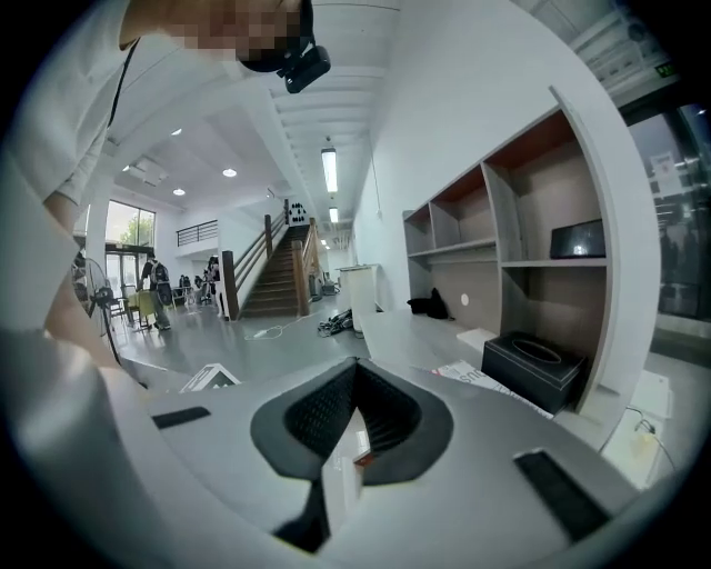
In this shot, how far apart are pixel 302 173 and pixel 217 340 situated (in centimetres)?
312.2

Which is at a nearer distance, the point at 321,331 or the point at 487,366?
the point at 487,366

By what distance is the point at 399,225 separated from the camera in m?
1.395

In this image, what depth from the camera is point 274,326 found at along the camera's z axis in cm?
237.8

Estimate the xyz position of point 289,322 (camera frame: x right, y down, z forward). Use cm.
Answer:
(-111.0, 71.0, 252.9)

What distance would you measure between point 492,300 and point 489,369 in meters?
0.309

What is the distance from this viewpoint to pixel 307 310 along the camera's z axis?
2.933 meters

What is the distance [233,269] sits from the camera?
112.46 inches

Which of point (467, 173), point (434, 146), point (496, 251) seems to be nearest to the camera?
point (467, 173)

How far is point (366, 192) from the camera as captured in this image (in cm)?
259.6

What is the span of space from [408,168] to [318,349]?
1.764 meters

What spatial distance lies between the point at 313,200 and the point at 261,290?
257.4 cm

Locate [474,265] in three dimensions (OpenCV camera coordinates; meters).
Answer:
(0.463, -0.054, 0.588)

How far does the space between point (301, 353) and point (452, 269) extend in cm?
148.6

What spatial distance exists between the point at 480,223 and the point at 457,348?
0.457 m

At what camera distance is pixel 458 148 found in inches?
21.26

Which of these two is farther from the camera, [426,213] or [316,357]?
[316,357]

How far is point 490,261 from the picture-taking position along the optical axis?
501 millimetres

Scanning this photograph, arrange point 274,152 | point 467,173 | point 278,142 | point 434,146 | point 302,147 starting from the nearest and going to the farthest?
point 467,173, point 434,146, point 278,142, point 274,152, point 302,147

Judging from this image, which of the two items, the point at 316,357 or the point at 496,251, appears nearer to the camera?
the point at 496,251

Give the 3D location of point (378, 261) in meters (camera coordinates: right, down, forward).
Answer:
(0.284, -0.245, 2.388)

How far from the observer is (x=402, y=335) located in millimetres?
671

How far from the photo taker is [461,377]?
11.99 inches
